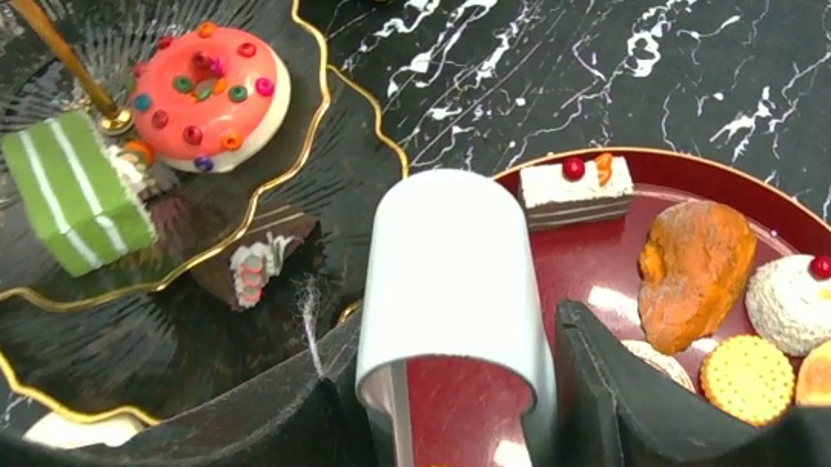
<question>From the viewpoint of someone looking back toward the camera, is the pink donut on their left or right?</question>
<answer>right</answer>
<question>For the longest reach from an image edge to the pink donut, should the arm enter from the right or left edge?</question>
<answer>right</answer>
